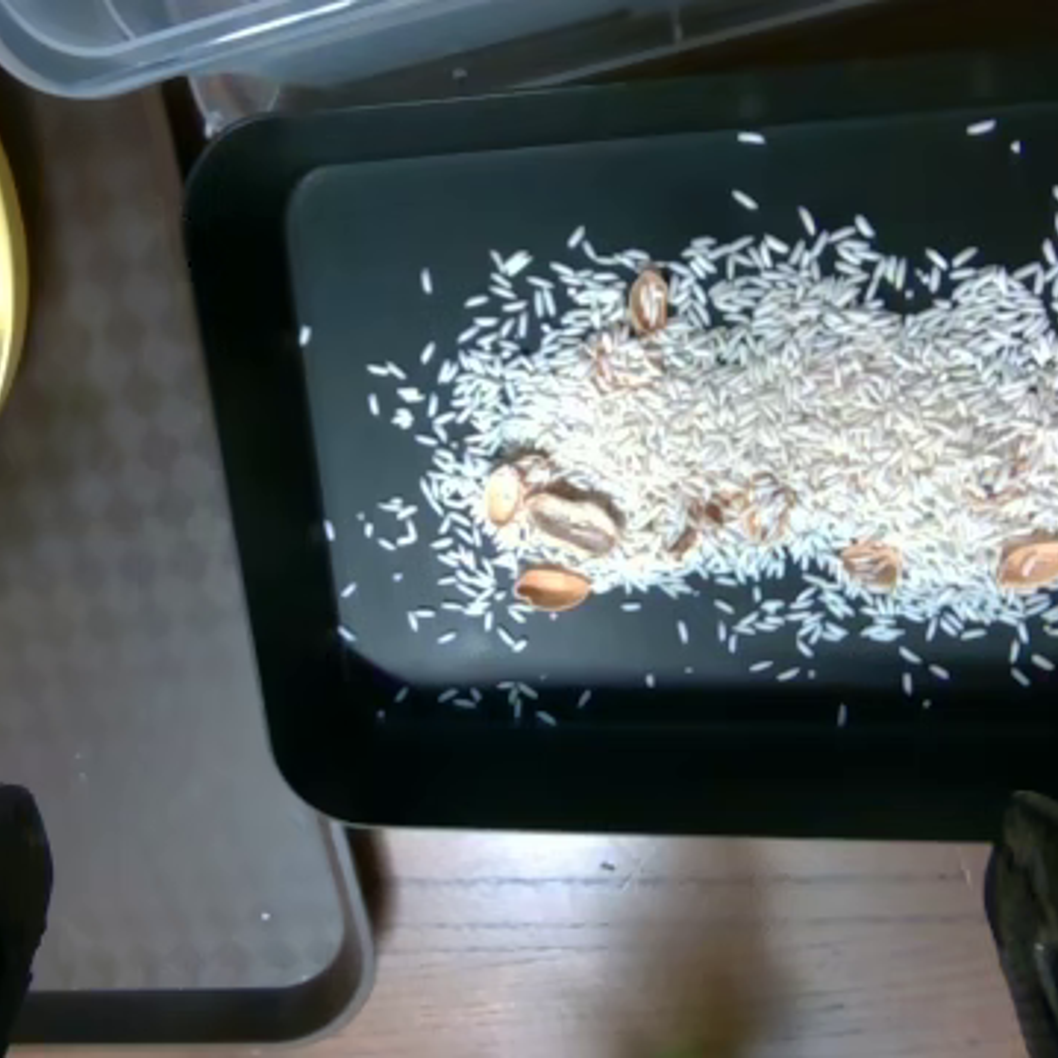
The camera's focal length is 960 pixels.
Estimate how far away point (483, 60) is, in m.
0.23
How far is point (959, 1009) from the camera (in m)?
0.31
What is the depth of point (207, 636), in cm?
30.0
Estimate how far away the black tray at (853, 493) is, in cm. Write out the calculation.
Actual span ≈ 19.8 cm
Edges: (814, 71), (885, 835)
Span in pixels = √((885 − 814)² + (835 − 71)²) = 767 px
Distance = focal length × actual span / span in pixels = 960 × 19.8 / 767 = 24.8 cm
